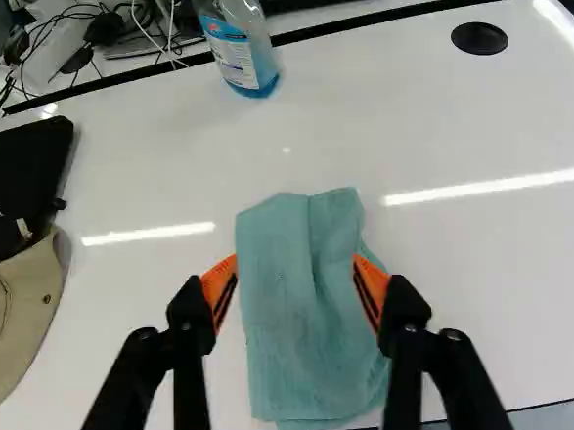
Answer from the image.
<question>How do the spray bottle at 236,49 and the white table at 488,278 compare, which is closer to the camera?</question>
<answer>The white table</answer>
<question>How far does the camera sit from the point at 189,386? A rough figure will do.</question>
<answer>91 mm</answer>
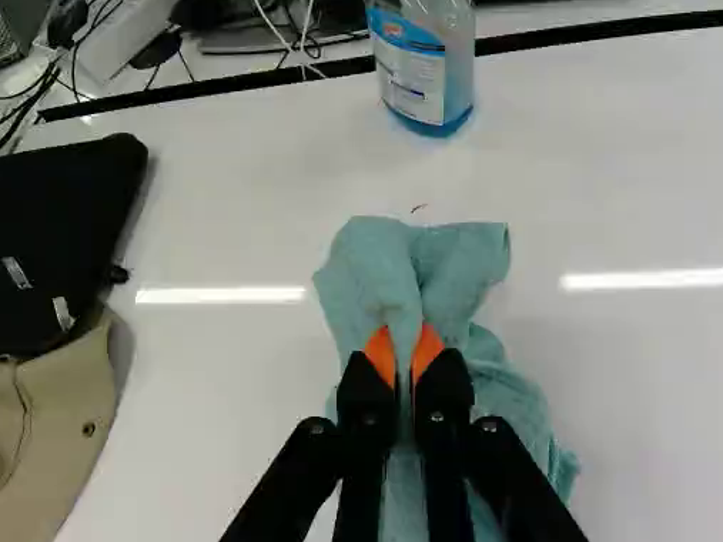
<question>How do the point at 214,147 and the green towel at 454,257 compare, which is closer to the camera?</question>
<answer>The green towel at 454,257</answer>
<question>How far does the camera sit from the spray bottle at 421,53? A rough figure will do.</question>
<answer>305 mm</answer>
